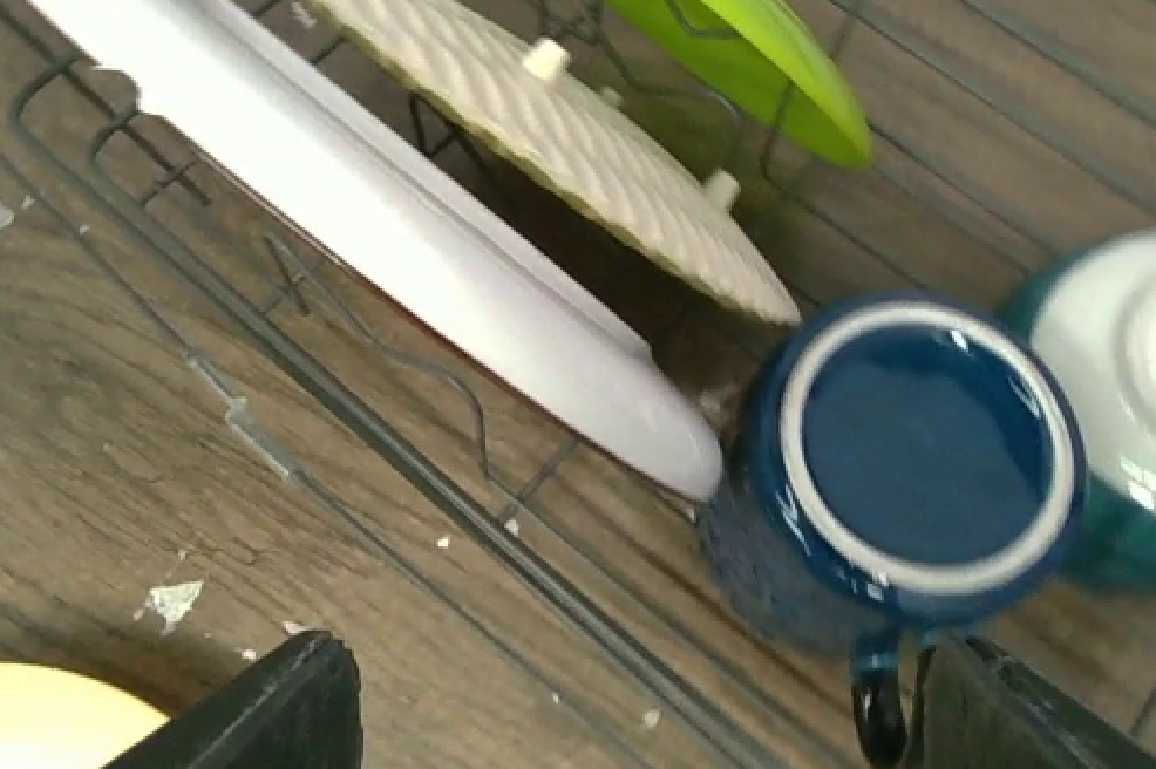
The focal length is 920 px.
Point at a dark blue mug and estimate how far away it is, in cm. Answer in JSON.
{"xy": [899, 498], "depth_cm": 21.2}
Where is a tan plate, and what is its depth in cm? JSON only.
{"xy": [512, 90], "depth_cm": 19.8}
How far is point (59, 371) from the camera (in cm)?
32.0
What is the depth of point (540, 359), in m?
0.146
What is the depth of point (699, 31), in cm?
30.0
